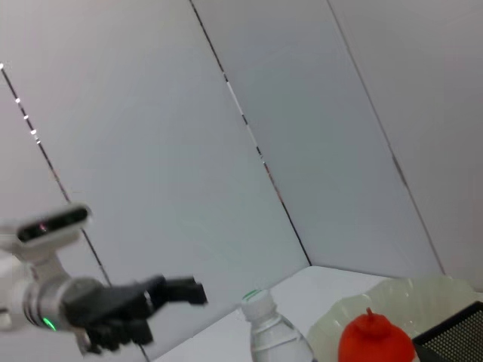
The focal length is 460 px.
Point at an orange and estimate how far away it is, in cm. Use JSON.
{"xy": [373, 340], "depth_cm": 51.7}
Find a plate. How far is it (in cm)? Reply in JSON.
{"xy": [423, 295], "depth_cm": 60.0}
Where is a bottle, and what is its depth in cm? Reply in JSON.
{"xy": [268, 329], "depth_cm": 43.2}
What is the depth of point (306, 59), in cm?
74.1
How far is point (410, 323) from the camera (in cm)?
60.2
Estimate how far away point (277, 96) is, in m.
0.864
